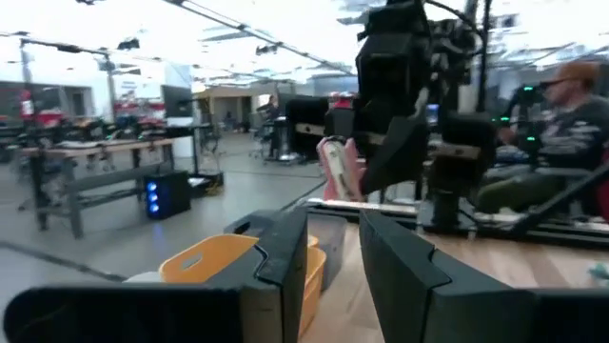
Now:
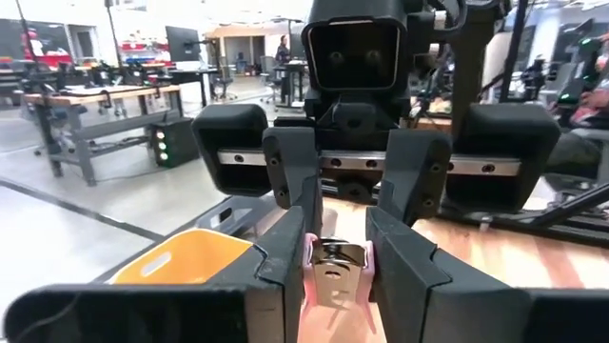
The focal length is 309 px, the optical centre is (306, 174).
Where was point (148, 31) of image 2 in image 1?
[142, 92]
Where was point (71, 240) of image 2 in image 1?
hidden
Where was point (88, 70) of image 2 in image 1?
[83, 126]
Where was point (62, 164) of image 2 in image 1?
[48, 217]
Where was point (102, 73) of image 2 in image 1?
[96, 129]
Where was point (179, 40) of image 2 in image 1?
[174, 98]
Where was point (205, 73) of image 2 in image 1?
[197, 129]
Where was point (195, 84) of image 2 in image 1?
[187, 139]
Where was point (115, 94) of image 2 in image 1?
[111, 147]
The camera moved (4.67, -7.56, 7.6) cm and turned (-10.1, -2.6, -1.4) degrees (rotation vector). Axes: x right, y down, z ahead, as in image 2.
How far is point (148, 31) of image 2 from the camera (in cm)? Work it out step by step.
Match in image 1: (142, 92)
Lens distortion: small
With the camera's turn undone = (142, 92) rotated by (10.1, 2.6, 1.4) degrees = (152, 29)
Parallax in x = 152 - 148 = 4 px, too small to triangulate
Depth by eye ≈ 427.4 cm
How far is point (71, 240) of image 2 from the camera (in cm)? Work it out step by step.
Match in image 1: hidden, so can't triangulate
Depth by eye ≈ 211.2 cm
